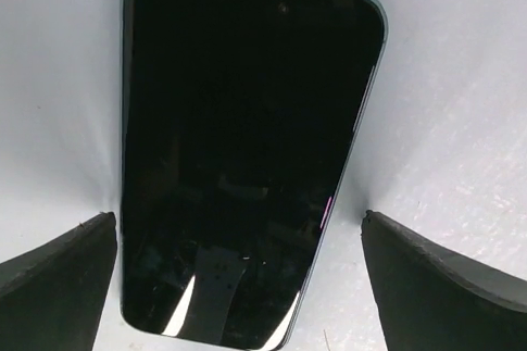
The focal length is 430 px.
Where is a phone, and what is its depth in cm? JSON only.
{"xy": [248, 67], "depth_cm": 12.3}
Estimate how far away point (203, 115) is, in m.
0.132
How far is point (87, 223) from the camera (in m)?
0.130
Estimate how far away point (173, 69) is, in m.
0.125
